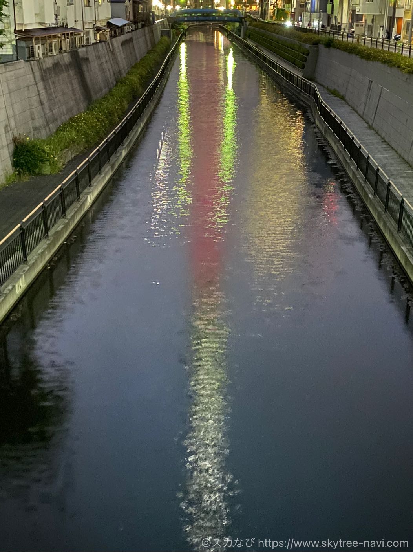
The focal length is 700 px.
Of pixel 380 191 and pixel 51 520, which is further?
pixel 380 191

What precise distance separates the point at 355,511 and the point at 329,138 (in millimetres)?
25520

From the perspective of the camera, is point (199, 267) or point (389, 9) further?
point (389, 9)

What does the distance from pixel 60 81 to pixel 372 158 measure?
550 inches

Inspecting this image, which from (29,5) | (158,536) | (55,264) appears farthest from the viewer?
(29,5)

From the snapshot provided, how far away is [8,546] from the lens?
8.24 meters

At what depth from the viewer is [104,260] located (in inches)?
696

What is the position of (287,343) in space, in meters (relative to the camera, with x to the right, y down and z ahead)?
(1.54, 1.29, 13.36)

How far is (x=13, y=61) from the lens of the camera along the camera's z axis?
24.2 m

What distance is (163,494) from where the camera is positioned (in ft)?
30.2

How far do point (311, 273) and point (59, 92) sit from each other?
17311mm

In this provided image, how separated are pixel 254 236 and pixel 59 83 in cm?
1487

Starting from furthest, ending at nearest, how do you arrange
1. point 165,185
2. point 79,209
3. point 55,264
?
point 165,185, point 79,209, point 55,264

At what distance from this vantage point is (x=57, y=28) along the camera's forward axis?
132 feet

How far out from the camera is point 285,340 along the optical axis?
1349 centimetres

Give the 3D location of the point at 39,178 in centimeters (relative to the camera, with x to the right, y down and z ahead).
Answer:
(-535, -311, 2245)

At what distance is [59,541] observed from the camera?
329 inches

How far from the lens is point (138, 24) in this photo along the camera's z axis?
74250 millimetres

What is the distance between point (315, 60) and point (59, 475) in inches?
1973

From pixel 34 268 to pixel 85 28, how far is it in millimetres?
39804

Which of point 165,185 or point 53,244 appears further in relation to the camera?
point 165,185

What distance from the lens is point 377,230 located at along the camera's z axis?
19828 mm

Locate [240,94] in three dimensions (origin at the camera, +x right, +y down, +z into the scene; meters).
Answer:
(2.38, -12.89, 49.84)
